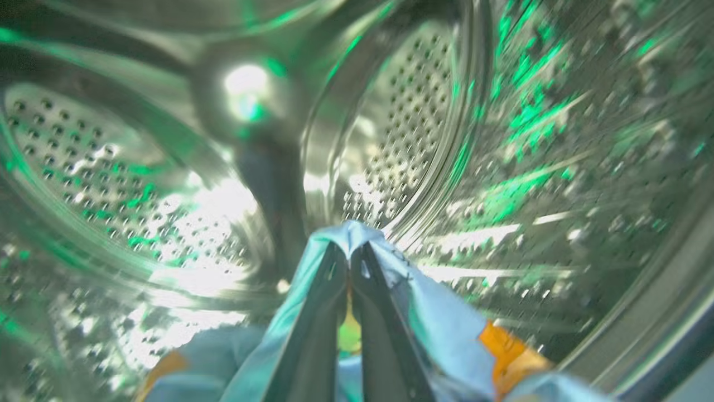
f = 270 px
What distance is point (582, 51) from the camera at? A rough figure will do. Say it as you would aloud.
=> One hundred ninety-eight millimetres
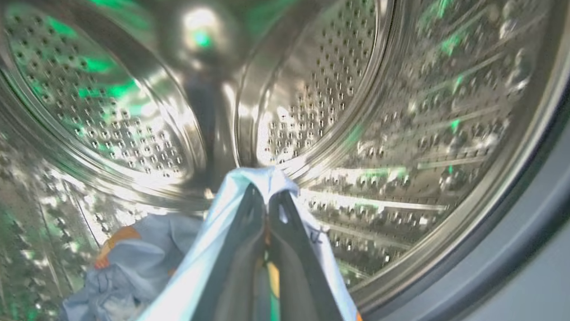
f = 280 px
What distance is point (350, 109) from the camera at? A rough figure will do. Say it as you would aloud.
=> Four hundred nine millimetres
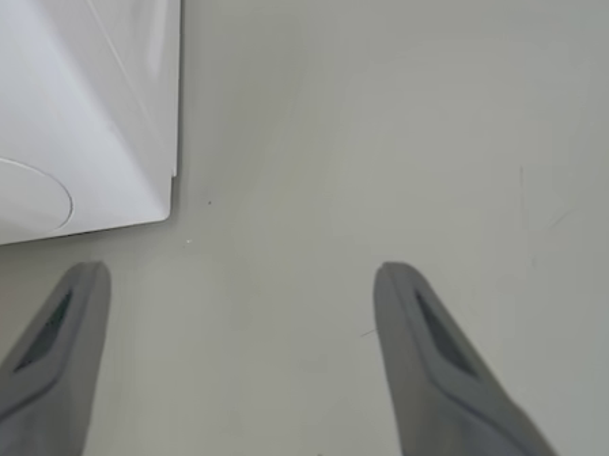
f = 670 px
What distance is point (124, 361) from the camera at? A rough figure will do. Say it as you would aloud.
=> Four hundred thirty-four millimetres
